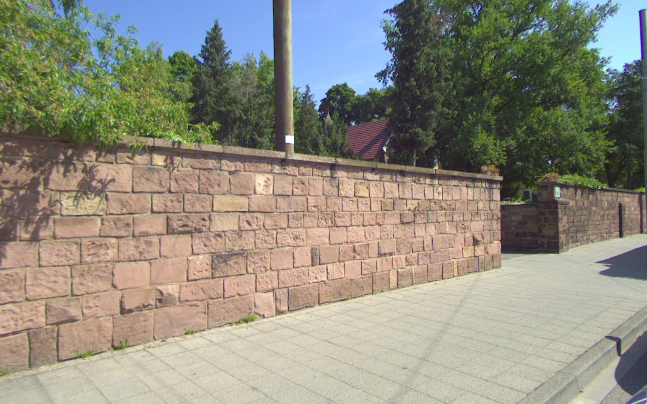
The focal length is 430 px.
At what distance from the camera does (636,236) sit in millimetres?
18462

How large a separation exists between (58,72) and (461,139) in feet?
82.3

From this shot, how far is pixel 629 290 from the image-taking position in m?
7.29

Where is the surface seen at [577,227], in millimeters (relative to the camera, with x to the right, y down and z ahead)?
(8219, 806, 14586)

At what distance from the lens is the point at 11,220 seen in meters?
3.25

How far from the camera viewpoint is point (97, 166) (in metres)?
3.71

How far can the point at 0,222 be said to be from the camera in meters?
3.19

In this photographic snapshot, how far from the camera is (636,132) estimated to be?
3181 centimetres

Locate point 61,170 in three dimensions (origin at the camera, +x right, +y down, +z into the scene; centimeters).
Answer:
(-227, -26, 352)

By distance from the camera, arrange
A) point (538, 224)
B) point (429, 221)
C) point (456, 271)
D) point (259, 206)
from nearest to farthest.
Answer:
1. point (259, 206)
2. point (429, 221)
3. point (456, 271)
4. point (538, 224)

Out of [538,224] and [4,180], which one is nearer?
[4,180]

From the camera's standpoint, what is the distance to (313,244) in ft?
18.6

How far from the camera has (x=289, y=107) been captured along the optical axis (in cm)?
702

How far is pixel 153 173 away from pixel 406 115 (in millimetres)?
15542

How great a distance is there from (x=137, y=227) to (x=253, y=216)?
138cm

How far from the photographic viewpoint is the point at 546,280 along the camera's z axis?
26.4ft

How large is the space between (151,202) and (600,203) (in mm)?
17243

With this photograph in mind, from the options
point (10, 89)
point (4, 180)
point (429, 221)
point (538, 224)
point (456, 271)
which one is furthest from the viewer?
point (538, 224)

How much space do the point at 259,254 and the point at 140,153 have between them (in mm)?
1762

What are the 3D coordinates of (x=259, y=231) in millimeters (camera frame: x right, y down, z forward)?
(-769, 342, 5017)

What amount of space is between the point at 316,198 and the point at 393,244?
5.95 feet

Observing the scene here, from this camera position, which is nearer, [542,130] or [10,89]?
[10,89]

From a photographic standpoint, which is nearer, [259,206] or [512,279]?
[259,206]
